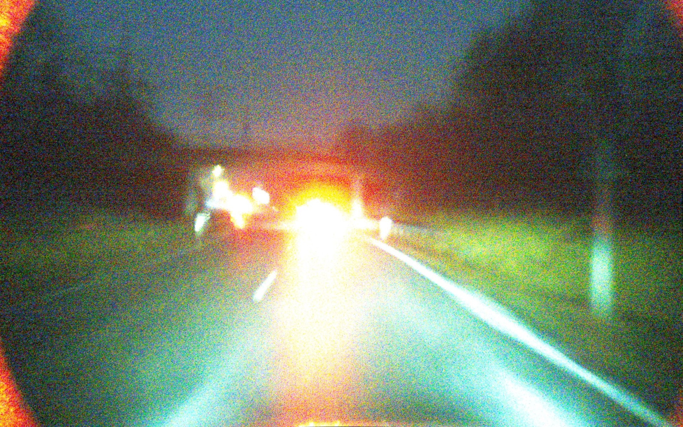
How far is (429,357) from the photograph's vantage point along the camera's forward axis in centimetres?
609

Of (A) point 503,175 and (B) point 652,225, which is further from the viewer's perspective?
(A) point 503,175

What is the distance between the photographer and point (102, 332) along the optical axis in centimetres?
732

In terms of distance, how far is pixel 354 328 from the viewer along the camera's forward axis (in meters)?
7.53

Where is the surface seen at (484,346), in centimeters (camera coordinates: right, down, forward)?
(158, 149, 659)

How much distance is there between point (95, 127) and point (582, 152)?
31432mm

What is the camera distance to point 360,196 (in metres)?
59.9

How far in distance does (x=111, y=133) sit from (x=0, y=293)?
44820mm

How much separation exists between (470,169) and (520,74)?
427 inches

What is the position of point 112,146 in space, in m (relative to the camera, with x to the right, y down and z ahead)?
(-17.18, -4.43, 42.03)

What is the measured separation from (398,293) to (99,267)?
325 inches

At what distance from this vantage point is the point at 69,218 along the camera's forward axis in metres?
21.9

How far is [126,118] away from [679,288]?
165 ft

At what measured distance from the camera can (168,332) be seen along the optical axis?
7.21 m

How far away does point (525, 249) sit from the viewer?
17622mm

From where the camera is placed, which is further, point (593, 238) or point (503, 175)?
point (503, 175)

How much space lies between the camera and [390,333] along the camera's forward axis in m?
7.31

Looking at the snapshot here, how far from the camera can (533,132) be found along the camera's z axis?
22.3 m

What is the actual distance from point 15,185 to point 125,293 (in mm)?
13140

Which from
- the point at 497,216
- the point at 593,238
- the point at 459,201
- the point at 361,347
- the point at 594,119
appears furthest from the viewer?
the point at 459,201

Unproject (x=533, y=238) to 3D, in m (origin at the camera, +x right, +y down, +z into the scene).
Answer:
(5.79, 0.84, 17.84)

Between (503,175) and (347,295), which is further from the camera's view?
(503,175)

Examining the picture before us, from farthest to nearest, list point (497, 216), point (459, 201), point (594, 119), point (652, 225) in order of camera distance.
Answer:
point (459, 201) > point (497, 216) > point (594, 119) > point (652, 225)
